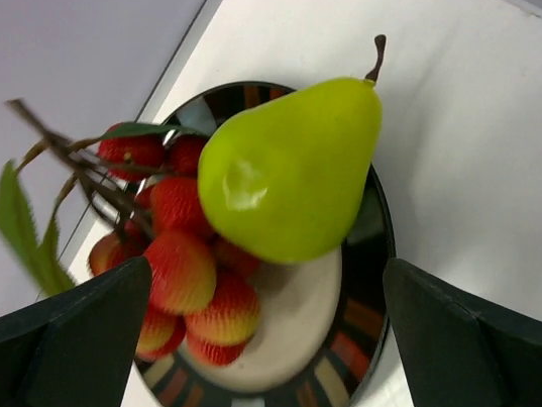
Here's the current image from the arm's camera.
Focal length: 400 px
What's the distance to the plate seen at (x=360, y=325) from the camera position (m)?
0.194 m.
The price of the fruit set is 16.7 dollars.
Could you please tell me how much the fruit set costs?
The fruit set costs 16.7 dollars.
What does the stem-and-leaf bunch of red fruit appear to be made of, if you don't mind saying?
It looks like artificial fruit, probably made of plastic.
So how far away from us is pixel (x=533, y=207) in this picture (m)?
0.174 m.
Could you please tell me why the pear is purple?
It's actually green.
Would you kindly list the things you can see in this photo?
I can see a pear, a bunch of red and yellow lychee-like fruit with stems and leaves, a dark-rimmed plate, a white surface and two black gripper fingers.
